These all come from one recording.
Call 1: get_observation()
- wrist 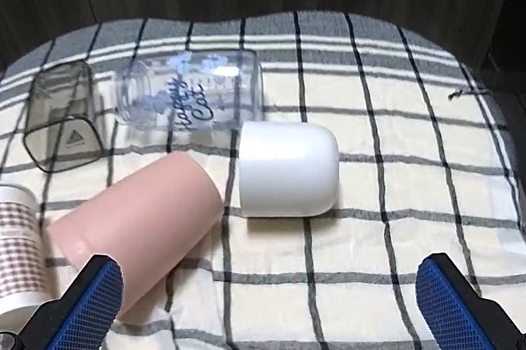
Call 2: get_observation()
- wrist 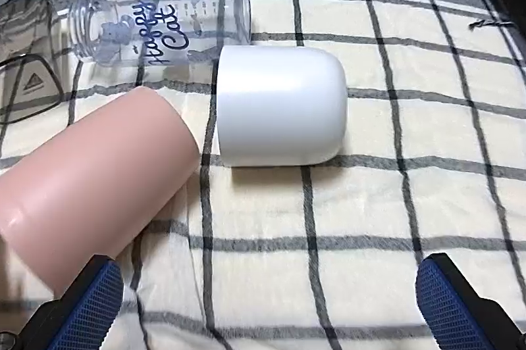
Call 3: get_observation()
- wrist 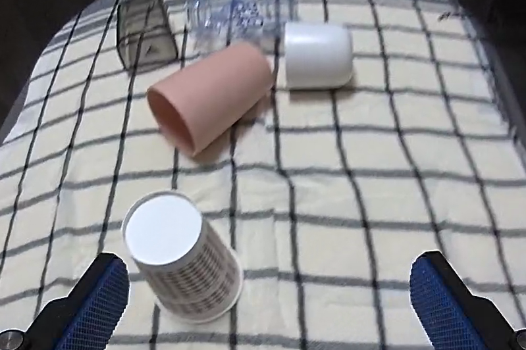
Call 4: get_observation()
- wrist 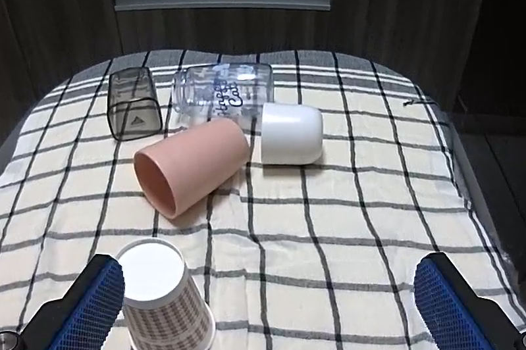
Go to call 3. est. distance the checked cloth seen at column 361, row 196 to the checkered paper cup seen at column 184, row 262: 168 millimetres
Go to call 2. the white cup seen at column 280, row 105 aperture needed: 64 millimetres
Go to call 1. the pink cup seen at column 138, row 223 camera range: 226 millimetres
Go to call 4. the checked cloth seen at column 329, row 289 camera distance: 333 millimetres
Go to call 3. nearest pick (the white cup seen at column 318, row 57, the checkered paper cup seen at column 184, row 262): the checkered paper cup
